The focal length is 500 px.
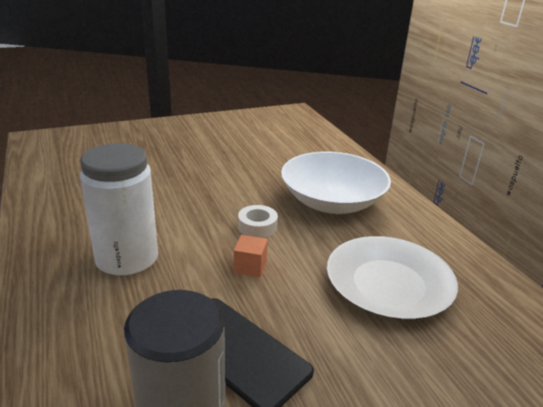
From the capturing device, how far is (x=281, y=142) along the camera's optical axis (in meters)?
0.927

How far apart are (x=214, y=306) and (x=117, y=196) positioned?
19.9 cm

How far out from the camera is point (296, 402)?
1.461ft

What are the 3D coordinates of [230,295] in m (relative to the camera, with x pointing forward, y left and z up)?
(0.563, 0.046, -0.103)

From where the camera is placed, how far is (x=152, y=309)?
38.2 centimetres

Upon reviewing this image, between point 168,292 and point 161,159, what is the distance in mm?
482

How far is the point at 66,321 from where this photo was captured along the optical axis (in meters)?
0.518

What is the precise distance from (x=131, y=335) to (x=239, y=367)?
0.461 feet

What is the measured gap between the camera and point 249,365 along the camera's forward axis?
0.469 metres

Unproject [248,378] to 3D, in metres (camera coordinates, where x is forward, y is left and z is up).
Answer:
(0.455, 0.021, -0.159)

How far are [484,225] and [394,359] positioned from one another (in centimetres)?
62.1

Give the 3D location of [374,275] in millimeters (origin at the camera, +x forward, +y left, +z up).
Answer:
(596, -123, -86)

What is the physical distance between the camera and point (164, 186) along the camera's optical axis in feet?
2.518

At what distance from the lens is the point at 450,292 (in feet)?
1.832

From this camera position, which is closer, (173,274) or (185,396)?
(185,396)

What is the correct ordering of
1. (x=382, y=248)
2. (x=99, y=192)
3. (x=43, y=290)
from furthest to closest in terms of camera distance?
1. (x=382, y=248)
2. (x=43, y=290)
3. (x=99, y=192)

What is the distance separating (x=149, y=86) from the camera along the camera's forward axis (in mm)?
1799

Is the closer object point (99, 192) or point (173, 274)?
point (99, 192)

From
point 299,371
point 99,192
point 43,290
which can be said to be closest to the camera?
point 299,371

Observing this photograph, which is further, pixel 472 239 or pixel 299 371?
pixel 472 239

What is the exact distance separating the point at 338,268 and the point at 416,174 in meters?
0.681

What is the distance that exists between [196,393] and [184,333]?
0.047 metres

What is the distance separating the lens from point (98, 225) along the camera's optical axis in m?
0.545
